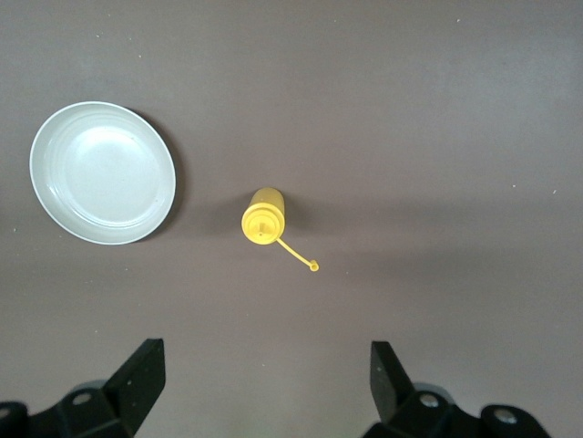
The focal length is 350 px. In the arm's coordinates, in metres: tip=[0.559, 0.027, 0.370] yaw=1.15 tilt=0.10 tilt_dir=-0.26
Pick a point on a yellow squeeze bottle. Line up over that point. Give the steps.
Yellow squeeze bottle: at (264, 216)
Spot straight below the gripper: (278, 231)
Offset right in the image ≈ -0.014 m
Offset up in the image ≈ 0.018 m
Image right, in the arm's axes = (cos(yaw), sin(yaw)) = (cos(1.15), sin(1.15)) = (0.408, 0.913)
Image up, in the arm's axes = (-sin(yaw), cos(yaw)) = (-0.913, 0.408)
Move = offset right × image right + offset up × image up = -0.014 × (0.408, 0.913) + 0.018 × (-0.913, 0.408) = (-0.022, -0.005) m
Target = tip + move = (0.559, 0.027) + (-0.022, -0.005) = (0.537, 0.022) m
Distance to move = √((-0.022)² + (-0.005)²) = 0.023 m
Lined up already (within 0.02 m)? 0.023 ≥ 0.02, so no
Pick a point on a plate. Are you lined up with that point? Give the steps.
Plate: at (104, 177)
Spot straight below the gripper: (278, 231)
Offset right in the image ≈ -0.251 m
Offset up in the image ≈ 0.051 m
Image right, in the arm's axes = (cos(yaw), sin(yaw)) = (cos(1.15), sin(1.15)) = (0.408, 0.913)
Image up, in the arm's axes = (-sin(yaw), cos(yaw)) = (-0.913, 0.408)
Move = offset right × image right + offset up × image up = -0.251 × (0.408, 0.913) + 0.051 × (-0.913, 0.408) = (-0.149, -0.208) m
Target = tip + move = (0.559, 0.027) + (-0.149, -0.208) = (0.410, -0.181) m
Distance to move = √((-0.149)² + (-0.208)²) = 0.256 m
Lined up (within 0.02 m)? 0.256 ≥ 0.02, so no
